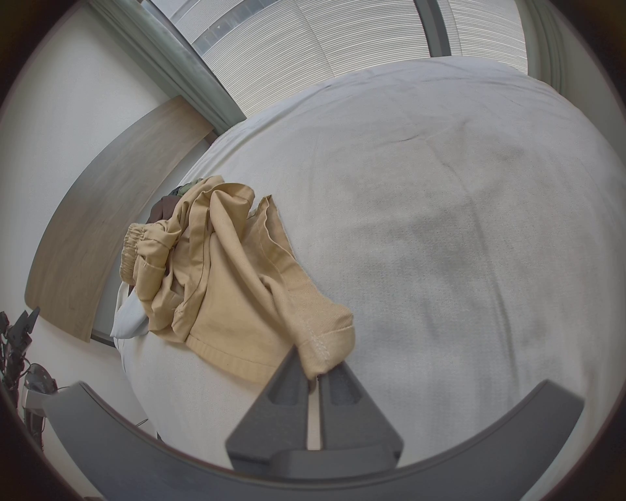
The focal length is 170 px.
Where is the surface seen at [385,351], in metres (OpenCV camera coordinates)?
(0.046, 0.062, 0.090)

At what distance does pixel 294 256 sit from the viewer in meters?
0.160

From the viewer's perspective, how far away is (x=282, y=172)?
253mm

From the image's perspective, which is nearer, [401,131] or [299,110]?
[401,131]

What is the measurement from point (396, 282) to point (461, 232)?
0.063 meters

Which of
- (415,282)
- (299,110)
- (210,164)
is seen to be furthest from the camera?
(210,164)

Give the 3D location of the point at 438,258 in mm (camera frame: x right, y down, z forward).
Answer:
(89, 5, 101)

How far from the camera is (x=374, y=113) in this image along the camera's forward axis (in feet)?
0.769

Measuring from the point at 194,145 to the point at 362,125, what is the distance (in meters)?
1.177

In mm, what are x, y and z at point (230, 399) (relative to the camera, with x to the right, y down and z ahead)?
(-72, 131, 110)

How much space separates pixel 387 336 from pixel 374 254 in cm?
6.1

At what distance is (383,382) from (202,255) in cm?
19.9

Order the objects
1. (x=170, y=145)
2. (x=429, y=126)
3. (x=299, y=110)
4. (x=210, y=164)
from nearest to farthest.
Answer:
(x=429, y=126), (x=299, y=110), (x=210, y=164), (x=170, y=145)

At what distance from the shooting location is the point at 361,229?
14.2 centimetres

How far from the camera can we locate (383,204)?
0.143 m

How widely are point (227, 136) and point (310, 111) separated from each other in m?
0.766

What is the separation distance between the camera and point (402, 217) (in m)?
0.128

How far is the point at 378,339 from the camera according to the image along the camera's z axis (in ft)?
0.316

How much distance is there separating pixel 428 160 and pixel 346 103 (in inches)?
11.98

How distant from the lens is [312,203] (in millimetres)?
185

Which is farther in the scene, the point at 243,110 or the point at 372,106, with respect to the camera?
the point at 243,110

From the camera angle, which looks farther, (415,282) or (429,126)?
(429,126)

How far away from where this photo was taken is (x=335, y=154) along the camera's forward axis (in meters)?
0.213
